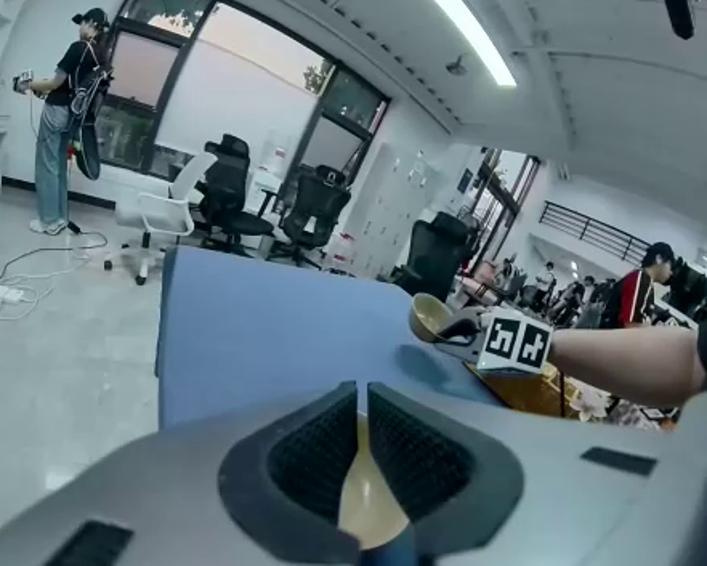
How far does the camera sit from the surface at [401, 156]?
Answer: The depth is 106.7 inches.
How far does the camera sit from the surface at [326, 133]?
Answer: The depth is 111.3 inches.
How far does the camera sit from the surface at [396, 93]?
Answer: The depth is 106.9 inches.
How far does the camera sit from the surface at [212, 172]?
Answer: The depth is 68.7 inches.
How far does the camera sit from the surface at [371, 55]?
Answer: The depth is 83.4 inches.
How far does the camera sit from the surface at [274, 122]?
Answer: The depth is 96.6 inches.
